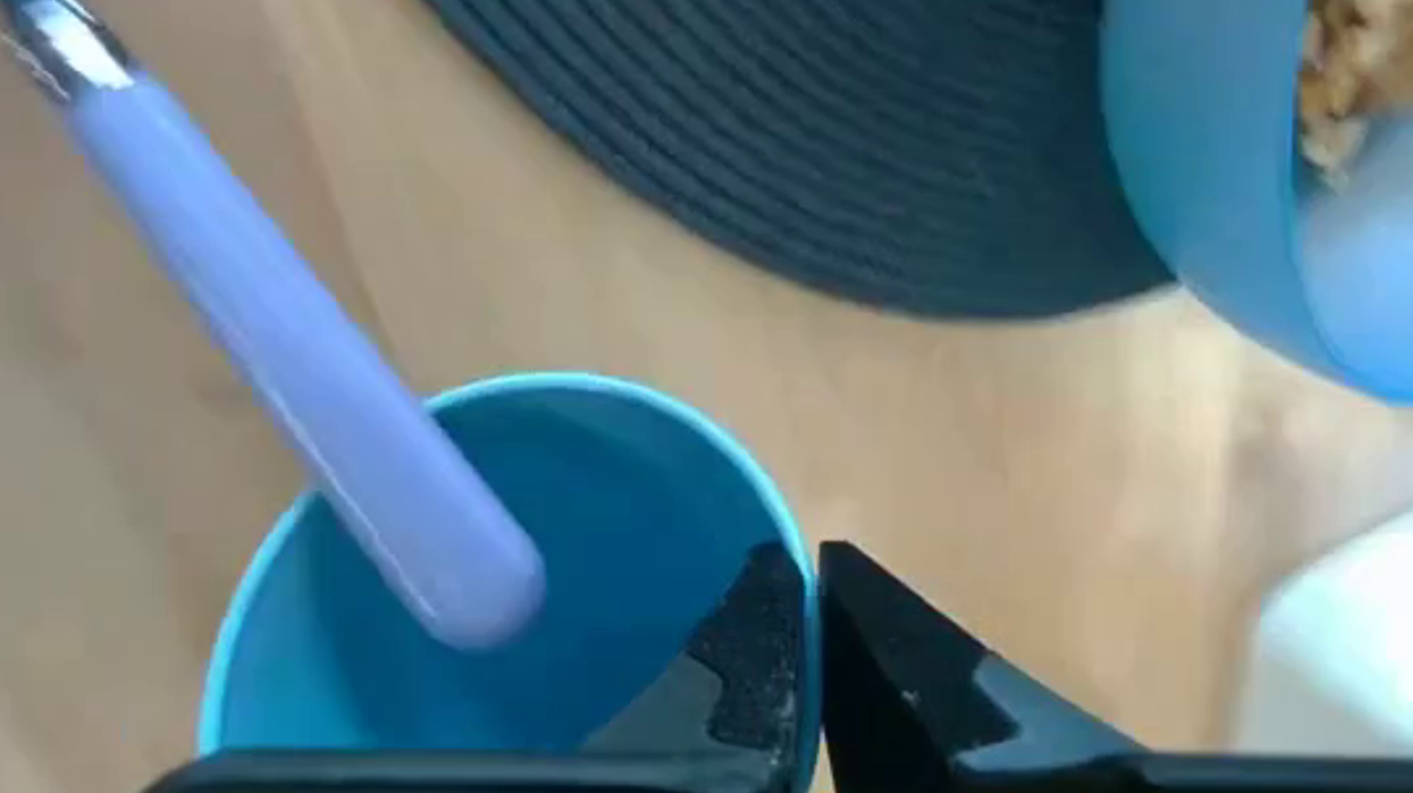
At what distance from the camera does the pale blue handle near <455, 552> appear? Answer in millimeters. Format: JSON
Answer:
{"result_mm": 98}
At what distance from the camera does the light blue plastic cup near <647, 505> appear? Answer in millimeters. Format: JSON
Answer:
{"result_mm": 131}
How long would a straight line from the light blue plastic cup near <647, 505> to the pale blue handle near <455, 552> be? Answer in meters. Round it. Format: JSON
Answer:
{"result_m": 0.04}
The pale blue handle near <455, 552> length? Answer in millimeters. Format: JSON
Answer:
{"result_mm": 78}
